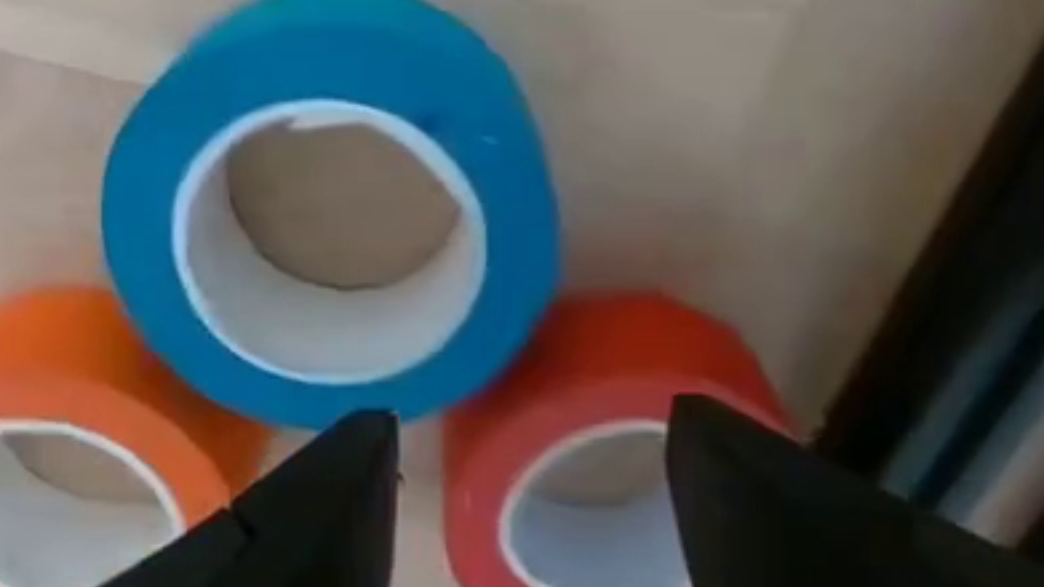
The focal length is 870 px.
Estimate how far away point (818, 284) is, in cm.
14.8
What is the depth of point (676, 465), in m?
0.10
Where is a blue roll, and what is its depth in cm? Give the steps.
Location: (340, 52)
Opposite edges: (101, 223), (551, 184)
Apparent size = sqrt((551 - 101)**2 + (223 - 184)**2) = 452 px
Actual size ~ 5.9 cm
Depth = focal length * actual size / apparent size = 870 * 5.9 / 452 = 11.4 cm
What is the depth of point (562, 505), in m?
0.17
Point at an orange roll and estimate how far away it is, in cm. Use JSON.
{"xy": [1, 542], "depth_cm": 15.1}
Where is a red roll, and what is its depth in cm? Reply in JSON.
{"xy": [570, 569], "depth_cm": 15.3}
